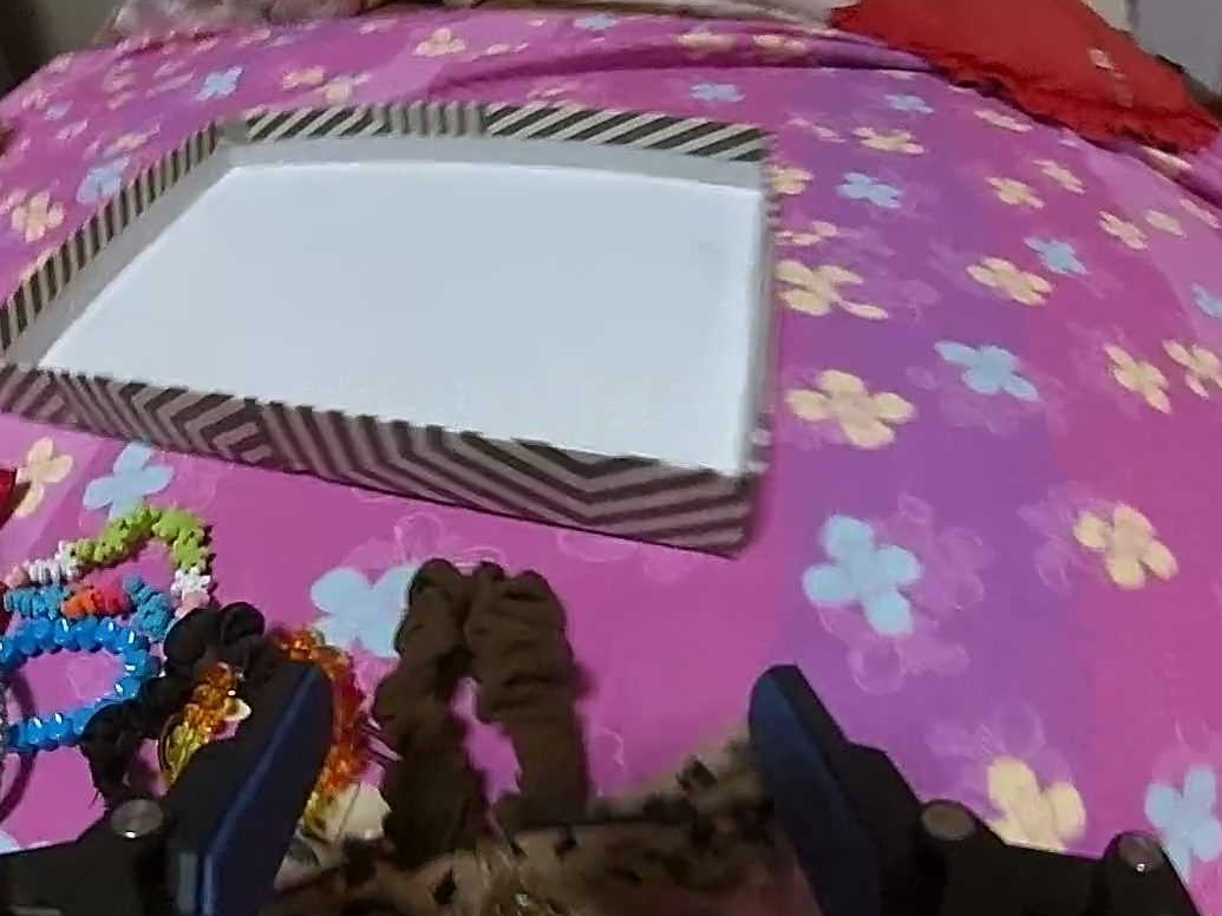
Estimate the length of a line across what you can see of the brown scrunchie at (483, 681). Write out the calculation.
Physical size ≈ 4.8 cm
Edges: (376, 718), (581, 698)
Apparent size = √((581 - 376)² + (718 - 698)²) = 206 px
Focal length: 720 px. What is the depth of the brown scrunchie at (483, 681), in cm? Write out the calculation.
Depth = focal length × physical size / apparent size = 720 × 4.8 / 206 = 16.8 cm
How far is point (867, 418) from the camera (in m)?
0.228
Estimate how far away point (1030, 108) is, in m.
0.419
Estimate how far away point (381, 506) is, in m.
0.218
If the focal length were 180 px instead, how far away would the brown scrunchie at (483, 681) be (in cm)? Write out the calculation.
Depth = focal length × physical size / apparent size = 180 × 4.8 / 206 = 4.2 cm
